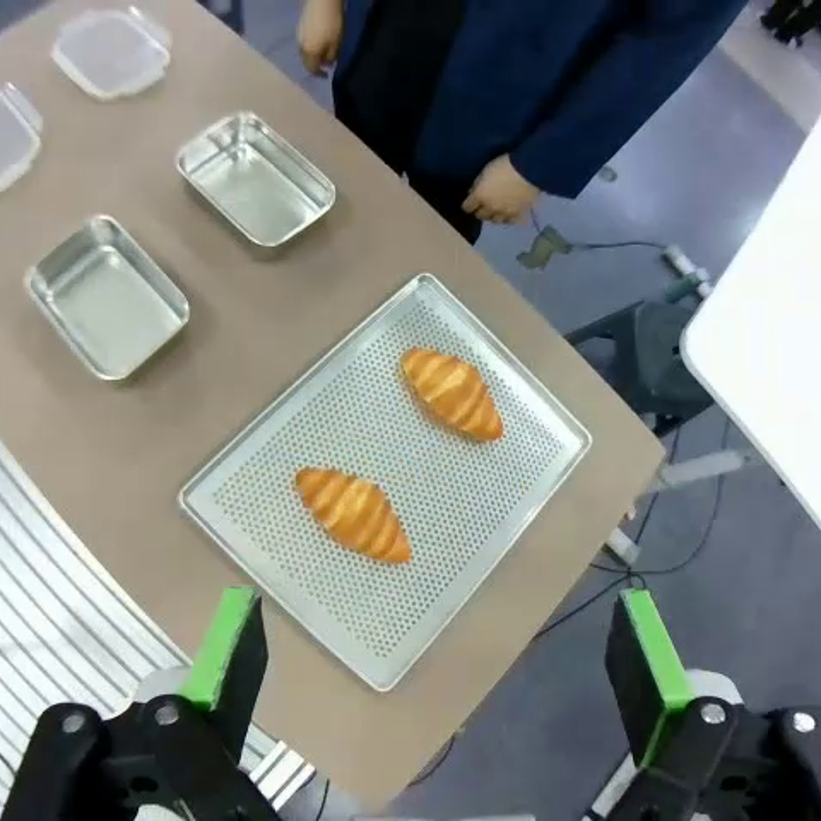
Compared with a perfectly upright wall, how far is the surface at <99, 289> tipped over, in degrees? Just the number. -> 90
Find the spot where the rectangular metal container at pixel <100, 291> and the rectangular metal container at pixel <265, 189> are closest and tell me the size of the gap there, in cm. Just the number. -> 11
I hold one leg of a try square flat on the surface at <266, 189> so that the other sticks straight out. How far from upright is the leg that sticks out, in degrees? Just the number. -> 6
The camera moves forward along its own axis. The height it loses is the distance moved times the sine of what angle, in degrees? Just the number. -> 69
